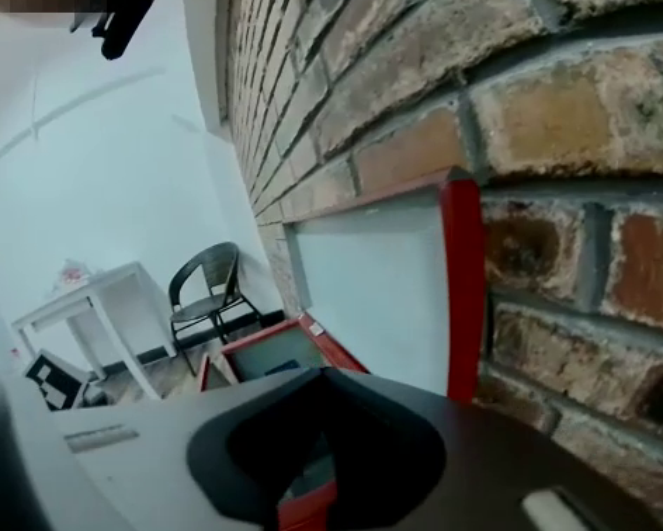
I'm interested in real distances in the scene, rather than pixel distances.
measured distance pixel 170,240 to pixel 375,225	1550 mm.
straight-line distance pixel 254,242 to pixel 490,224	1428 mm.
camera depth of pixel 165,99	1049 mm.
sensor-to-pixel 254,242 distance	1386 mm.
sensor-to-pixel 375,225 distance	197 mm.
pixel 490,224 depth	101 mm.
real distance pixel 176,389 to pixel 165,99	1957 mm.
